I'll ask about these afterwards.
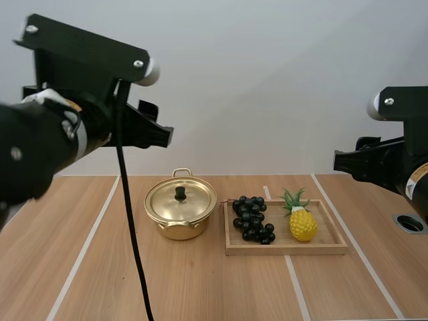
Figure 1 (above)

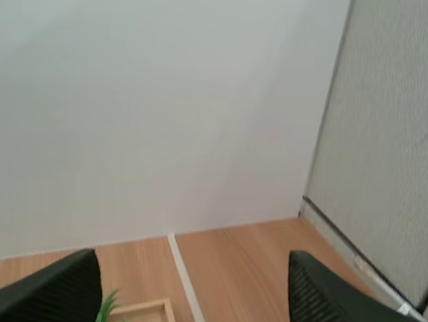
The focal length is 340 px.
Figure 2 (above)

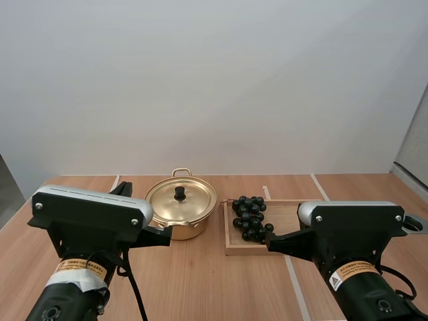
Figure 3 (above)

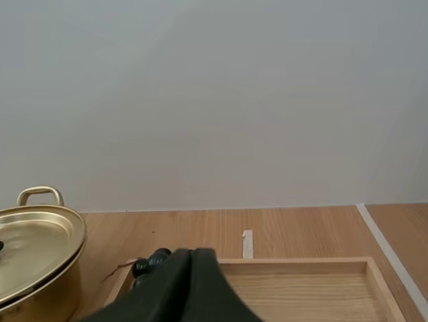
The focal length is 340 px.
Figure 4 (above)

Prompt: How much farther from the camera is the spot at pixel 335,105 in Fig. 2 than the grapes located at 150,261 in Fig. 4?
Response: 255 millimetres

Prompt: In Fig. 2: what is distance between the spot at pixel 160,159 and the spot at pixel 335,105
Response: approximately 295 millimetres

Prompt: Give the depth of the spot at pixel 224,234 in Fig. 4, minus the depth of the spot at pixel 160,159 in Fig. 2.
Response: -77 millimetres

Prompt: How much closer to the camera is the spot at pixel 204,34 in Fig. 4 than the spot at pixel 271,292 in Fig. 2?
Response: 64 millimetres

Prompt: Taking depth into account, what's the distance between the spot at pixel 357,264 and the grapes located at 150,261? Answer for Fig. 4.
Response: approximately 208 millimetres

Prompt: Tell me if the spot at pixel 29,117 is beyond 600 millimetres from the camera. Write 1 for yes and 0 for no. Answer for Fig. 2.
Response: 0

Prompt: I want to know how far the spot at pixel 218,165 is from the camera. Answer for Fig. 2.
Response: approximately 563 millimetres

